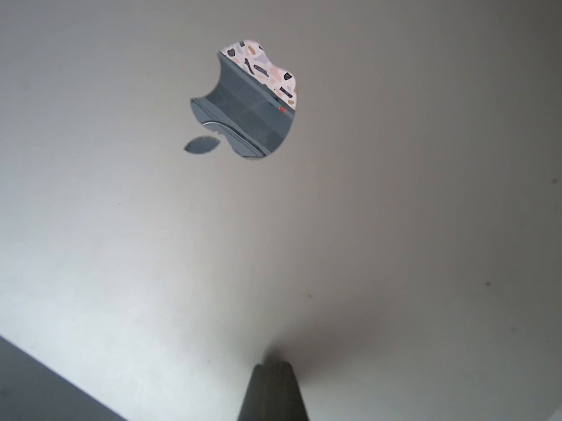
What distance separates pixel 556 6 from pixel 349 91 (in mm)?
69

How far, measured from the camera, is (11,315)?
90mm

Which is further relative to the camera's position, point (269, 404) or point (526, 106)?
point (526, 106)

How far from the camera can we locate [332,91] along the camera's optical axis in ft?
0.340

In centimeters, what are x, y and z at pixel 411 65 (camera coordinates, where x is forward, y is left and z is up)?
(10.1, -4.6, 4.8)

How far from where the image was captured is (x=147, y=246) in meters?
0.093

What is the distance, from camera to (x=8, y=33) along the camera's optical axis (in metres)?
0.089

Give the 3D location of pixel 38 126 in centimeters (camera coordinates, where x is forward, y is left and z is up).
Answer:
(9.0, 8.0, 2.6)

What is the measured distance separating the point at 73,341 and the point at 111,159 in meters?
0.059

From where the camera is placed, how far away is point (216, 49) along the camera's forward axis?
0.099 m

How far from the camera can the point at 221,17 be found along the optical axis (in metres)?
0.097

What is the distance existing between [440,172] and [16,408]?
0.428 m

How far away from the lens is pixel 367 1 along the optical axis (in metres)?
0.097

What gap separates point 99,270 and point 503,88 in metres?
0.152

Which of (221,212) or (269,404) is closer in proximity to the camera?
(269,404)

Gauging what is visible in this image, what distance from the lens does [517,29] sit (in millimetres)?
98

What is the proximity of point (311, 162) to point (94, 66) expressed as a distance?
0.080 m

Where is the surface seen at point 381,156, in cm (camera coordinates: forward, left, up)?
(10.6, -3.8, 1.9)

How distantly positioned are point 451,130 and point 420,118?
0.012m

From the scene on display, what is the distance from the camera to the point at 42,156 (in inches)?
3.56
